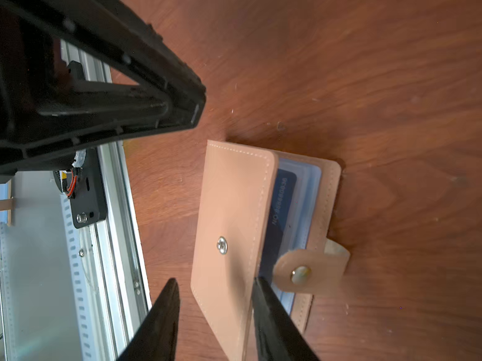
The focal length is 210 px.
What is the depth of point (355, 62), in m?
0.11
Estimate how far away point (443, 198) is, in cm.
9.4
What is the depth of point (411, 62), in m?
0.10
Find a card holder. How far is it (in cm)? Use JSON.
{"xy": [241, 168], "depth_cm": 10.6}
